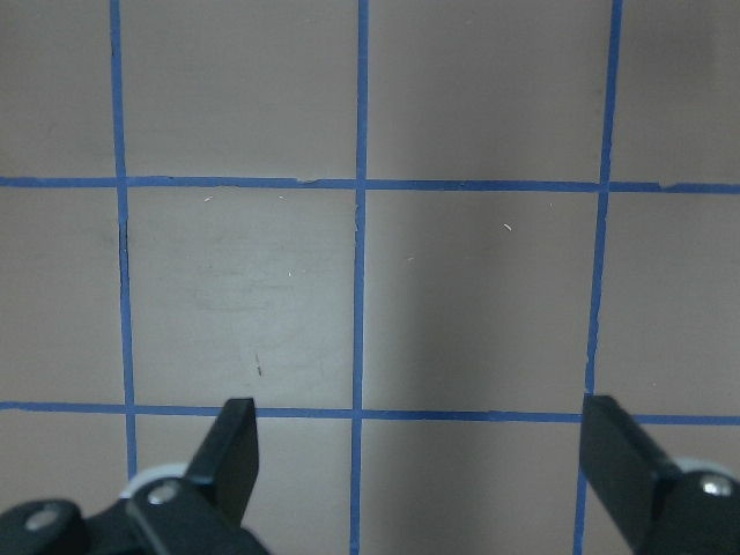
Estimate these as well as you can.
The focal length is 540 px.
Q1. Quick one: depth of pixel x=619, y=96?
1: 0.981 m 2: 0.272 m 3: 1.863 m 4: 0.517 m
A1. 4

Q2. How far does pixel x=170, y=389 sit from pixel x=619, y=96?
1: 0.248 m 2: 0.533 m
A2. 2

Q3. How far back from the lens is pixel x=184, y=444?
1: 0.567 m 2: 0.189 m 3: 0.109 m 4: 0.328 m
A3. 1

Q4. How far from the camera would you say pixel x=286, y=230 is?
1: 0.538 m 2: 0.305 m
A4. 1

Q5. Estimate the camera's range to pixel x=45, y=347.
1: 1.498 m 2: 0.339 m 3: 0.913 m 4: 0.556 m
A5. 4

